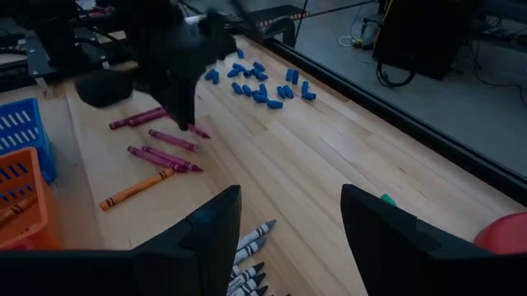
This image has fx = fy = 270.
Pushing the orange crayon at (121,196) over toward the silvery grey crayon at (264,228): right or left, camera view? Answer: right
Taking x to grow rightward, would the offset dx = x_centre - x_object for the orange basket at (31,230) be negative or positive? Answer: positive
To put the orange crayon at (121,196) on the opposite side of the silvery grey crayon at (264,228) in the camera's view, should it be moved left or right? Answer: right
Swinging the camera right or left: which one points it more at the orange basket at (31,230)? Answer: left
